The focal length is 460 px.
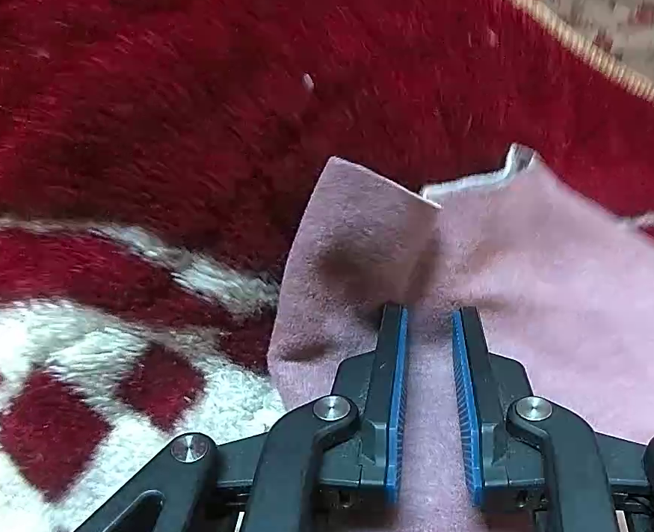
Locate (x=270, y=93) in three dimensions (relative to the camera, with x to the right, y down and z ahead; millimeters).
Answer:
(-15, -41, 106)

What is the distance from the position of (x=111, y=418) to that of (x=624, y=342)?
0.15 m

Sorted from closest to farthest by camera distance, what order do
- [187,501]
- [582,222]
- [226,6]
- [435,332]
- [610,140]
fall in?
[187,501], [226,6], [435,332], [582,222], [610,140]

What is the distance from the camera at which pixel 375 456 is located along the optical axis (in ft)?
0.25

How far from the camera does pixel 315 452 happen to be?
0.245 ft

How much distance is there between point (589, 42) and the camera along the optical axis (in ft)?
0.89

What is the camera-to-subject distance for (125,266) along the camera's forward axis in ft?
0.34

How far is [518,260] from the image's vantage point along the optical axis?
13.1 centimetres

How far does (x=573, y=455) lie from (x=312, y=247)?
0.242 ft

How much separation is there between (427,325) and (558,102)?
125 millimetres

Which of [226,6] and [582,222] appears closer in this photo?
[226,6]

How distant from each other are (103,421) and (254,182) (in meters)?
0.07

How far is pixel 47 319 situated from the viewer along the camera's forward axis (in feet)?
0.32

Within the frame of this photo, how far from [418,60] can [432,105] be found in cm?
1.4

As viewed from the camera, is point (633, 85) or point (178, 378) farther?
point (633, 85)

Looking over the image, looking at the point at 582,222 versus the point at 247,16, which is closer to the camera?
the point at 247,16

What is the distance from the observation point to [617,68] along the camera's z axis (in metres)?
0.21

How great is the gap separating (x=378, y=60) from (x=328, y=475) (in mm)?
101

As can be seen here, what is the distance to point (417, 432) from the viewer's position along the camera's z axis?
0.322ft

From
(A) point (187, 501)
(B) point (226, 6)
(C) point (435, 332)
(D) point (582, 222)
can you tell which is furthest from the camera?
(D) point (582, 222)

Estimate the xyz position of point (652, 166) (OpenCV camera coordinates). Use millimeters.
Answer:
(209, -61, 238)

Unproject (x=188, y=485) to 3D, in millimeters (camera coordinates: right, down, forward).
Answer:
(-25, 37, 69)

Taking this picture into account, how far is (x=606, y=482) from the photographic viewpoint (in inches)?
2.23
